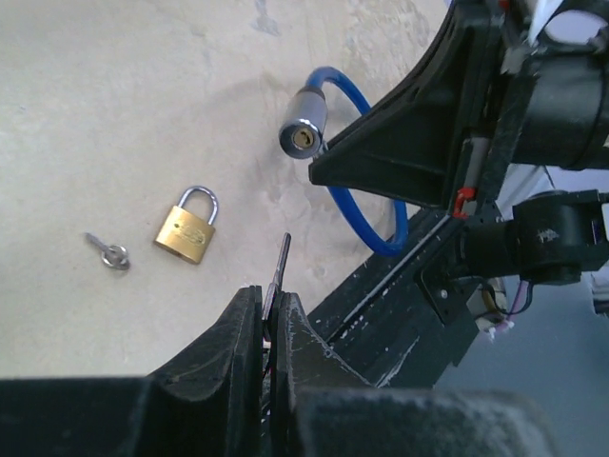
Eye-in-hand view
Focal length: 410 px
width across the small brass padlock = 4 centimetres
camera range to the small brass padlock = 30 centimetres
